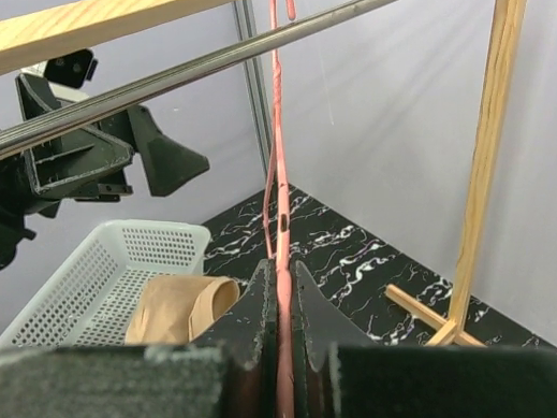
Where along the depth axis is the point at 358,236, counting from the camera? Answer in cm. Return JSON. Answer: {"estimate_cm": 90.1}
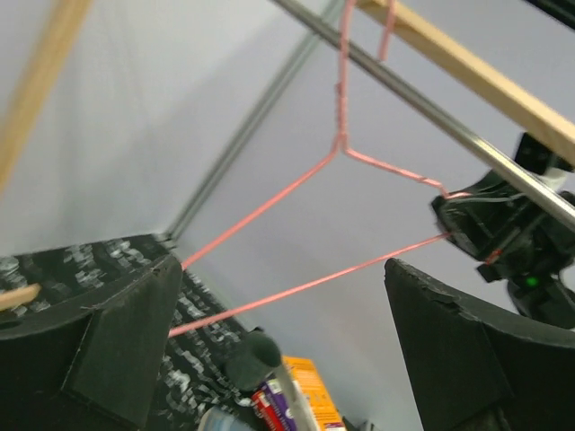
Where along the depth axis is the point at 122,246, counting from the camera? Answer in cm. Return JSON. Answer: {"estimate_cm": 81.7}
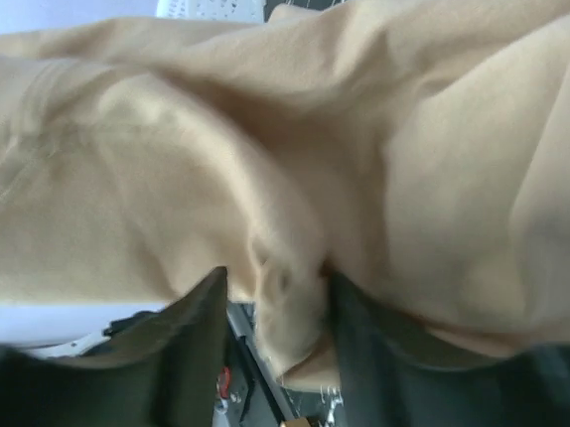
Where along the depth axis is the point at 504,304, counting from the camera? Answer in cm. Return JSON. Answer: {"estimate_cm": 10.6}
